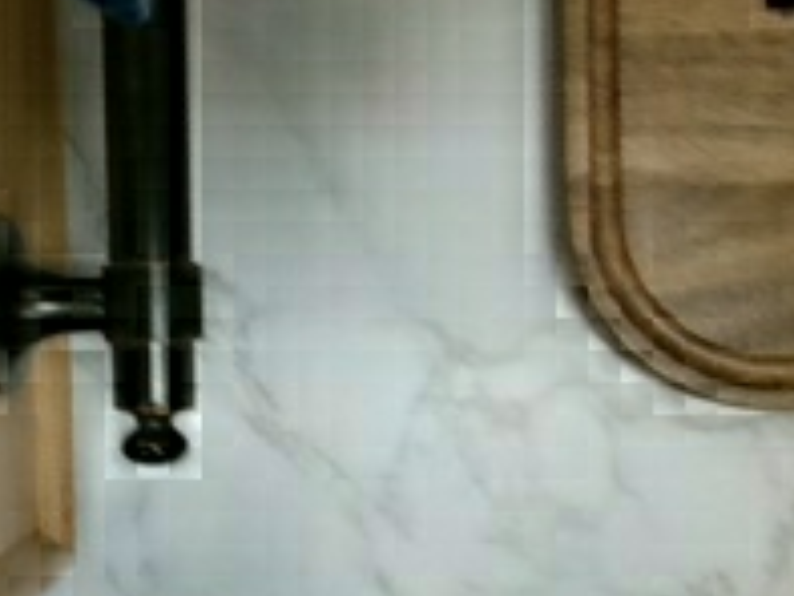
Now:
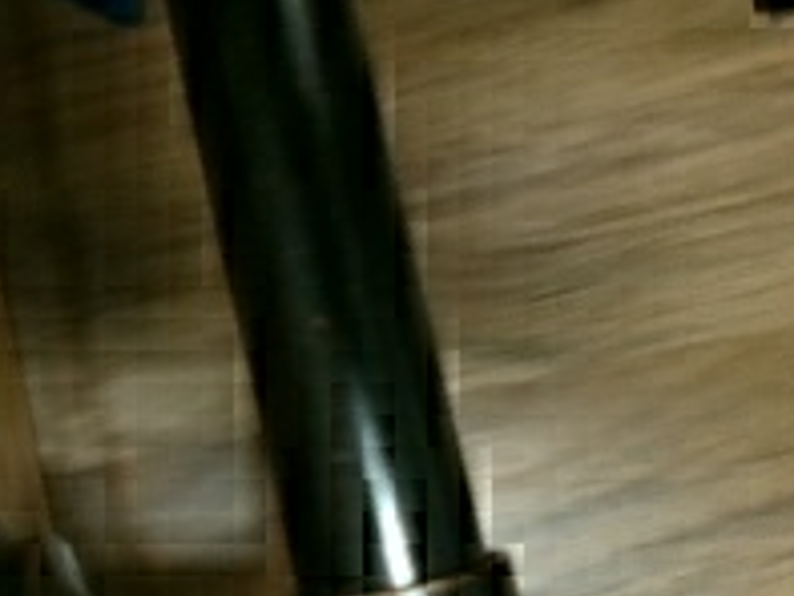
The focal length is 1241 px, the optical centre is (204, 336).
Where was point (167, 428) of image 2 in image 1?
[655, 174]
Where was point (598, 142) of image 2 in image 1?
out of view
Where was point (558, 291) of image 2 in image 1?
out of view
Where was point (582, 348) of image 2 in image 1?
out of view
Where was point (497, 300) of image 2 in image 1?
out of view
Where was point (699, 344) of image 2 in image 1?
out of view
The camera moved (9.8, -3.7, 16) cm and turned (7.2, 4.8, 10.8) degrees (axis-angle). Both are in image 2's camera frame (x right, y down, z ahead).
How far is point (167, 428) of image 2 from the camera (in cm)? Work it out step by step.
Match in image 1: (655, 174)
Lens distortion: small
Corrected for the turn = (655, 174) rotated by (-7.2, -4.8, -10.8) degrees = (514, 263)
Parallax in x = 514 - 167 = 347 px
Pixels from centre = 514 - 204 = 310 px
Depth = (focal length × move right - pixels from centre × move ahead) / parallax = (1241 × 9.8 - 310 × 16) / 347 = (12161.8 - 4960) / 347 = 7201.8 / 347 = 20.8 cm
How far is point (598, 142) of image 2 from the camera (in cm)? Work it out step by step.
Match in image 1: out of view, so can't triangulate
Depth ≈ 20.8 cm
